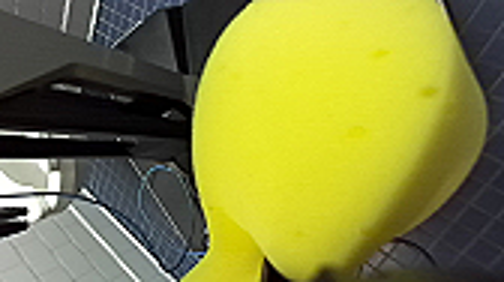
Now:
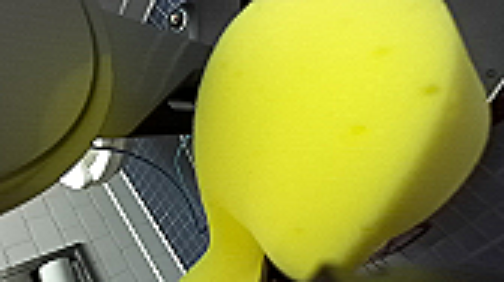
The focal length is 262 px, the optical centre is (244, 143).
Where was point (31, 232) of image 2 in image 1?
out of view
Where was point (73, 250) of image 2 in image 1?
out of view
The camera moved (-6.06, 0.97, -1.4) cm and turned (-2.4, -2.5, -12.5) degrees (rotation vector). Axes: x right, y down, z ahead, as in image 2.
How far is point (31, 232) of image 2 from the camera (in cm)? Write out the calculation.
In image 1: out of view, so can't triangulate
Estimated depth ≈ 100.8 cm
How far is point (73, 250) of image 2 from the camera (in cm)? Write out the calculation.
In image 1: out of view, so can't triangulate
Estimated depth ≈ 102.3 cm
